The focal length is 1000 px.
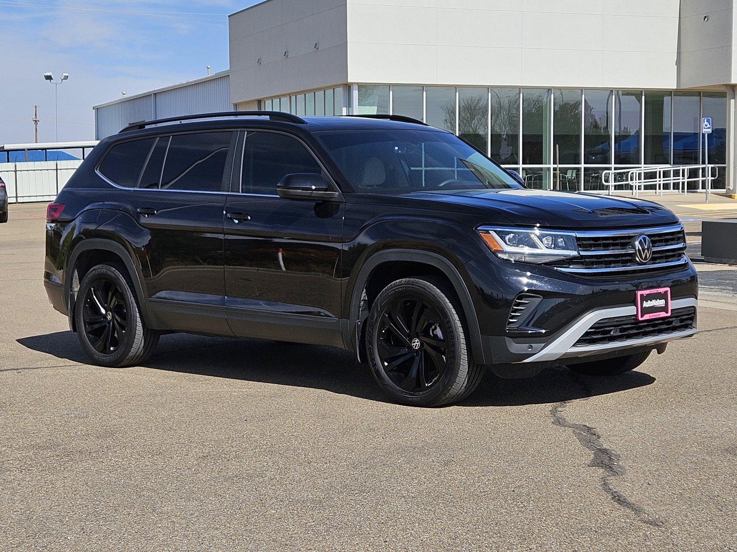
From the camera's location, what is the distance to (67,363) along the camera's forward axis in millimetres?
7852

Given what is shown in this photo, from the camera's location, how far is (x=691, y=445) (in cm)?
515

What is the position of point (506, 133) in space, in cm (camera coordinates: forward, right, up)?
(3444, 475, 491)

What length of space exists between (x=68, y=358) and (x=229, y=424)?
2855mm

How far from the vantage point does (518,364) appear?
571cm

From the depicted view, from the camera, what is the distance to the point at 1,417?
5.96 meters

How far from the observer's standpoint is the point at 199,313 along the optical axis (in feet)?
23.2

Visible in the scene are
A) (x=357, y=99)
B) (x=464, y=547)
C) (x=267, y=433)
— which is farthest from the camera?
(x=357, y=99)

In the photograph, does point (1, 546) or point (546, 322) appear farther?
point (546, 322)

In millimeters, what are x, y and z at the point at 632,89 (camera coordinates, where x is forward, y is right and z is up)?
(35562, 9390, 6639)

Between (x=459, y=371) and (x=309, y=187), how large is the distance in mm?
1520

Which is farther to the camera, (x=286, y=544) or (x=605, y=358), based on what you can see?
(x=605, y=358)

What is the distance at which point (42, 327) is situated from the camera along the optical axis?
985cm

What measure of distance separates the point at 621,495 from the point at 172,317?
393 cm

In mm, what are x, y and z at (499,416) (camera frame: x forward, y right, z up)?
(5836, 764, -821)

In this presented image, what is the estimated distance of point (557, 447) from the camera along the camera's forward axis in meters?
5.12

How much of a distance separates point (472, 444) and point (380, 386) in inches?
43.5

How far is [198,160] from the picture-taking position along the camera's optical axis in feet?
24.0

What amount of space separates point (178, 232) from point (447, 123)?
90.6 ft

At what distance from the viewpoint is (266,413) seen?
600 cm

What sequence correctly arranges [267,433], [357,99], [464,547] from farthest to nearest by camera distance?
[357,99] > [267,433] > [464,547]

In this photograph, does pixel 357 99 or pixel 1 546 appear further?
pixel 357 99

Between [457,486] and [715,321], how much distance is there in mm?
5940
